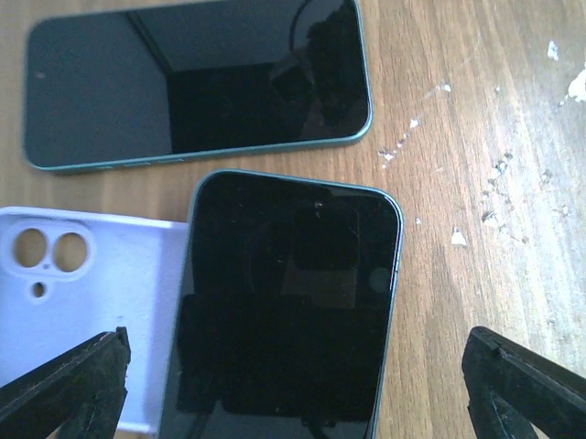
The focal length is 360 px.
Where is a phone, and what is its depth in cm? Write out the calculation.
Location: (179, 82)
Edge pixels: (25, 98), (365, 63)
Size in pixels = √((365 − 25)² + (98 − 63)²) = 342 px
Actual size ≈ 14.7 cm
Depth = focal length × actual size / size in pixels = 360 × 14.7 / 342 = 15.5 cm
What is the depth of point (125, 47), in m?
0.15
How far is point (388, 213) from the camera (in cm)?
11.7
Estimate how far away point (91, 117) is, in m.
0.15
